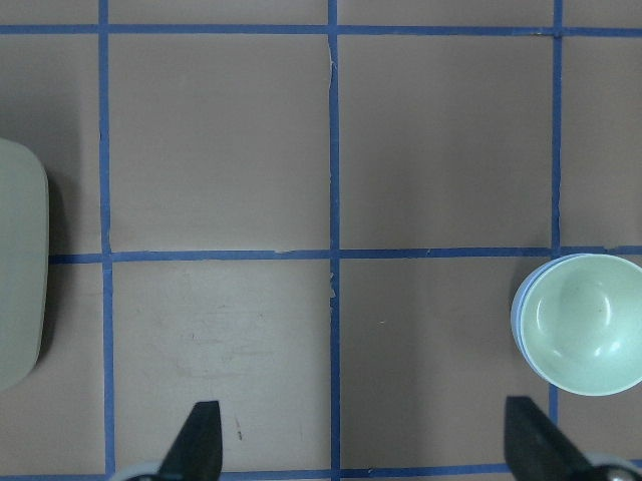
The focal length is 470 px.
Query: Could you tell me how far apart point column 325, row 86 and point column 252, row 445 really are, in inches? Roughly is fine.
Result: 15 in.
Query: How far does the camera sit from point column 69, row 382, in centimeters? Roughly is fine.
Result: 49 cm.
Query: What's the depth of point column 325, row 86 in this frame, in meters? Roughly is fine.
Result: 0.48 m.
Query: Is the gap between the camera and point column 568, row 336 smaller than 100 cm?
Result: Yes.
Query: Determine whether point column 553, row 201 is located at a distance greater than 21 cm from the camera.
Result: Yes.
